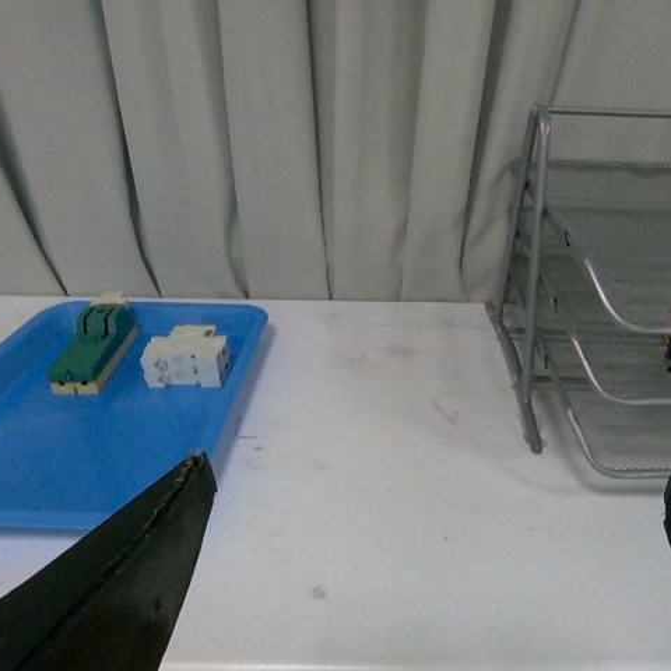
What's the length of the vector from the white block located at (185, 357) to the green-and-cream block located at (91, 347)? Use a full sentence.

The estimated distance from the green-and-cream block located at (91, 347) to the white block located at (185, 357) is 11.1 cm.

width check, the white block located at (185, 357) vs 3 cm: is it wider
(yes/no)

yes

